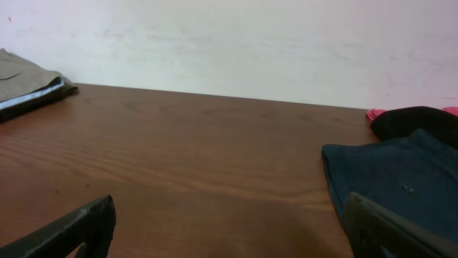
Input: In the left-right direction, how far is the navy garment @ (399,170) from the fingers? No need to be exact.
Output: right: 0.26 m
Input: Teleop check — nudging the hand 0.1 m forward, would it still be short of the navy garment @ (399,170)?
Output: yes
